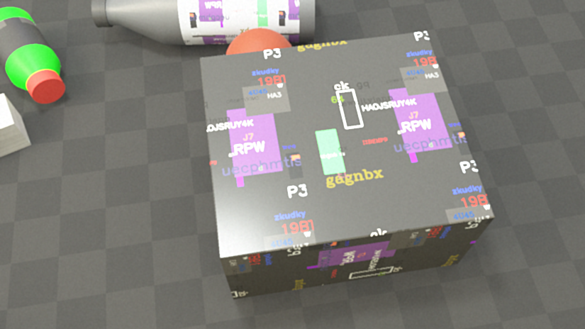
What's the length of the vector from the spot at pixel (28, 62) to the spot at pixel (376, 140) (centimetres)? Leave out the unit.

32.8

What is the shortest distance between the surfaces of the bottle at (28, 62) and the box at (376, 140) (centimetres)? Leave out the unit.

14.3

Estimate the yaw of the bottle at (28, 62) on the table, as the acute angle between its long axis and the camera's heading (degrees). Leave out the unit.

36

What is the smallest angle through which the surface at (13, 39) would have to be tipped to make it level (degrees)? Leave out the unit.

4

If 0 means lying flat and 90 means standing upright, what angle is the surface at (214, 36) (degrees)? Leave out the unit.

84

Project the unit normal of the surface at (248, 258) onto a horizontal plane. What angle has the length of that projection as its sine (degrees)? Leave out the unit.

90

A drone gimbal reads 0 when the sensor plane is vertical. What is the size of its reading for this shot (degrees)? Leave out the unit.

60

